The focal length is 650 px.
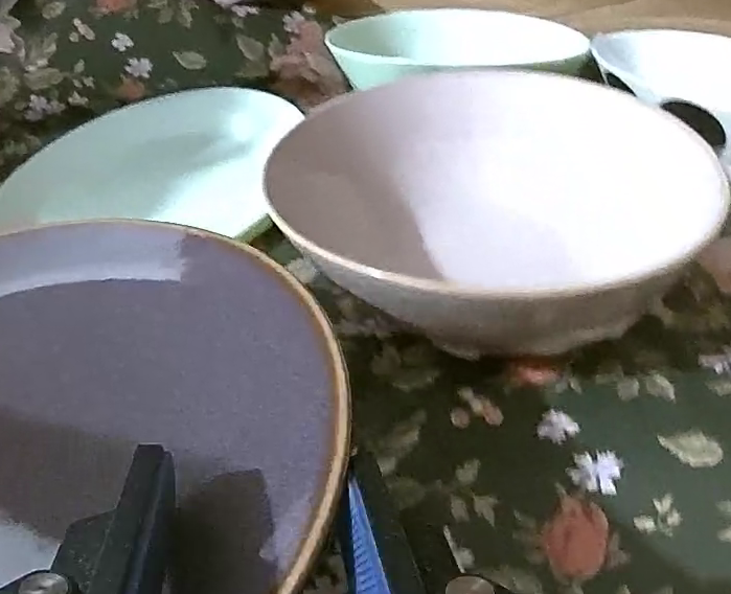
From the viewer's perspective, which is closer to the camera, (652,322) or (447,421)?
(447,421)

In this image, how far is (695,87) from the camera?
33.0 centimetres

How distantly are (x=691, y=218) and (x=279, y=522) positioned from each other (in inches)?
6.44

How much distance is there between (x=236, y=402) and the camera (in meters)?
0.13

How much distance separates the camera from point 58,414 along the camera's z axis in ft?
0.46

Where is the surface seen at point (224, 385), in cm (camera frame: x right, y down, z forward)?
(-3.0, 1.9, 13.7)

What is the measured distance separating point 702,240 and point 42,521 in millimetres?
175

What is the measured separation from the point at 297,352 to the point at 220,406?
0.02 metres

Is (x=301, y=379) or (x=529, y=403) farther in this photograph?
(x=529, y=403)

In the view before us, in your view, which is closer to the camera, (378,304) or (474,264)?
(378,304)

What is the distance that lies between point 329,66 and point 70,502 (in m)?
0.32

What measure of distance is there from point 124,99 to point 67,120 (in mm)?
44

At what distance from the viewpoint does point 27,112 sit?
36.2 cm

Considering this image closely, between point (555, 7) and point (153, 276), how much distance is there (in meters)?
0.34

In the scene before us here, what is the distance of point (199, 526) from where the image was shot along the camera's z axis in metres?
0.11

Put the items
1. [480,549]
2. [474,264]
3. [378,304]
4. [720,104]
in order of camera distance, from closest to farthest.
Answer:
[480,549], [378,304], [474,264], [720,104]

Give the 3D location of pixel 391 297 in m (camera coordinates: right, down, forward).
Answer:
(0.007, 0.000, 0.171)

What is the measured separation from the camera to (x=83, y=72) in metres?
0.35

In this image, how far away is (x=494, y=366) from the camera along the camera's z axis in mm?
206

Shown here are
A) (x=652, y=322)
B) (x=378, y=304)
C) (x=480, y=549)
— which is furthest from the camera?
(x=652, y=322)

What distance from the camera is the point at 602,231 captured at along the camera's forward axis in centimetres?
24.0

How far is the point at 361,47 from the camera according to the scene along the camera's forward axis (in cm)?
36.6

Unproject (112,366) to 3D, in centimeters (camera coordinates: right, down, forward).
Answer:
(-6.2, 1.7, 15.0)
